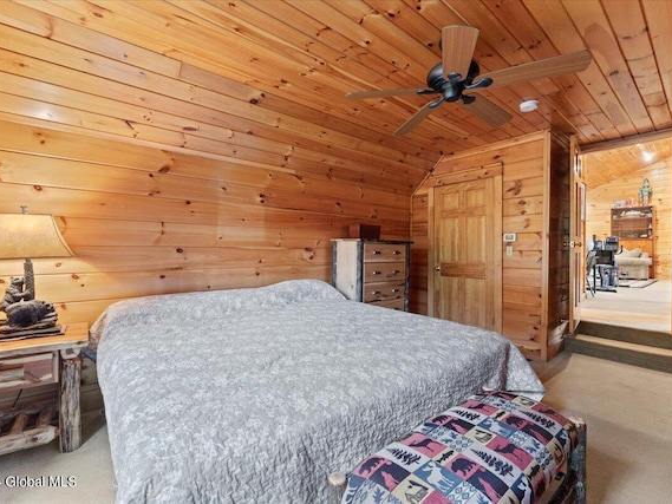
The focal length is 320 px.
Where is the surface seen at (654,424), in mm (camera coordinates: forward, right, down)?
(2134, 2118, 1144)

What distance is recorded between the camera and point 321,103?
2470mm

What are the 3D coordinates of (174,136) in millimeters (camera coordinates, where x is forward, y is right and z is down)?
(2338, -1179, -844)

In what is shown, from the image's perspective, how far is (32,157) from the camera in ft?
6.39

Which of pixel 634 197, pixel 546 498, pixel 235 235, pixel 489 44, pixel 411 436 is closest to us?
pixel 411 436

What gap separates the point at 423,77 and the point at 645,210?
888 centimetres

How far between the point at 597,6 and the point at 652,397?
2787 mm

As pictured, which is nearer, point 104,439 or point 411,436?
point 411,436

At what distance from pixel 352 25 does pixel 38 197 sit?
2137 mm

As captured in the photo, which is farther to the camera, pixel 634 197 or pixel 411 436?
pixel 634 197

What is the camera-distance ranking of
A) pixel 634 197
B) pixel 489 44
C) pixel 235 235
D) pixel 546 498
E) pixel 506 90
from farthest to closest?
pixel 634 197 → pixel 235 235 → pixel 506 90 → pixel 489 44 → pixel 546 498

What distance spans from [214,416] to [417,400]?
728 mm

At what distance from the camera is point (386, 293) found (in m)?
3.36

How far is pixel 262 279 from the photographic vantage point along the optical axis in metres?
3.02

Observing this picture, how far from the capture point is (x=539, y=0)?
1.56 metres

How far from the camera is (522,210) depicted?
3376 mm

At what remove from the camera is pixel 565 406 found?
7.79 feet

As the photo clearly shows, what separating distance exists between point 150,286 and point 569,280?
4074mm

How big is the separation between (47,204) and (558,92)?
365cm

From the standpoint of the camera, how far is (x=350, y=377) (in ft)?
3.90

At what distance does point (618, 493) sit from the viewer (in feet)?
5.04

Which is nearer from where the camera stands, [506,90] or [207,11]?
[207,11]

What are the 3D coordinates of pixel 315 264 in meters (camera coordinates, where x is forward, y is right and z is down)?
(3.41, -0.21, 0.14)
